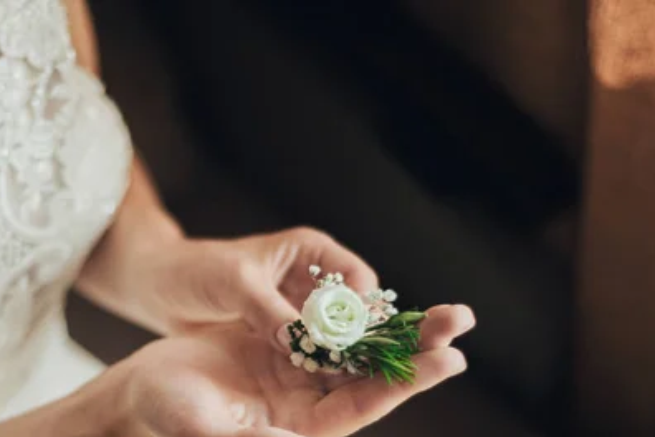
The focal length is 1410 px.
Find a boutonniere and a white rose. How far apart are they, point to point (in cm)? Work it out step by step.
Boutonniere: at (354, 331), depth: about 68.2 cm
White rose: at (334, 316), depth: about 68.6 cm
Gap in the image plane: about 1.2 cm
Depth gap = 68.6 - 68.2 = 0.4 cm
Straight-line distance = sqrt(gap in the image plane^2 + depth gap^2) = sqrt(1.2^2 + 0.4^2) = 1.3 cm
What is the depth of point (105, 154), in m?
0.854
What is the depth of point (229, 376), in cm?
74.1
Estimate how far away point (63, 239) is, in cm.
83.7
